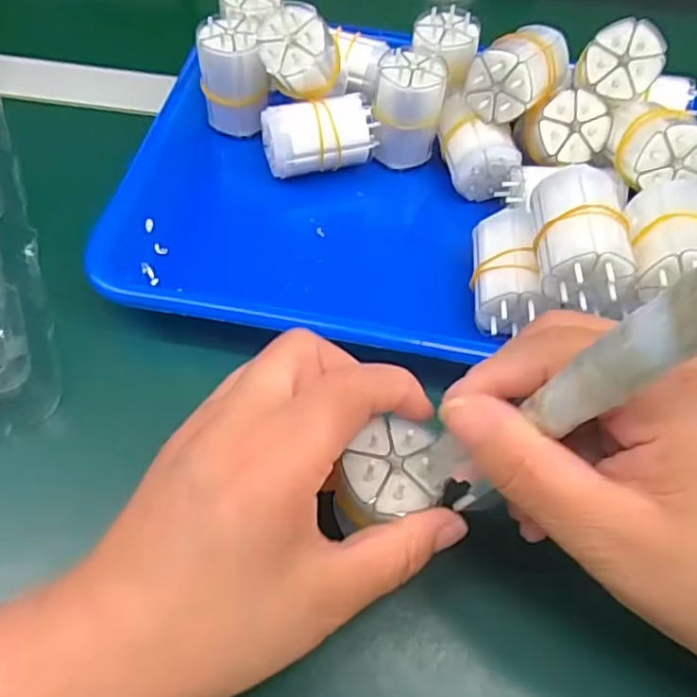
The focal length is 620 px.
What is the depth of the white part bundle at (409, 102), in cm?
36.5
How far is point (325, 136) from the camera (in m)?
0.343
